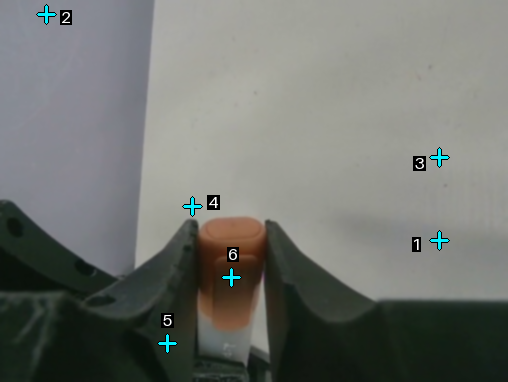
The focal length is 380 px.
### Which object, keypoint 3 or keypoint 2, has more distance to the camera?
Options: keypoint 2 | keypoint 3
keypoint 2

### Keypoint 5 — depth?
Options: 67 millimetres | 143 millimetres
67 millimetres

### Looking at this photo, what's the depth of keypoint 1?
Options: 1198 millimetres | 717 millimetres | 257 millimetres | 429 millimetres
257 millimetres

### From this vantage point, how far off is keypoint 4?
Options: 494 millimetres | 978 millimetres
494 millimetres

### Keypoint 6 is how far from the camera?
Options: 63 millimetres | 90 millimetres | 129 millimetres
129 millimetres

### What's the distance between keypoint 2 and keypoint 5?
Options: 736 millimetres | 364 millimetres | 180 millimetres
736 millimetres

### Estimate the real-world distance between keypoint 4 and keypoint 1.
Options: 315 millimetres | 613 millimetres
315 millimetres

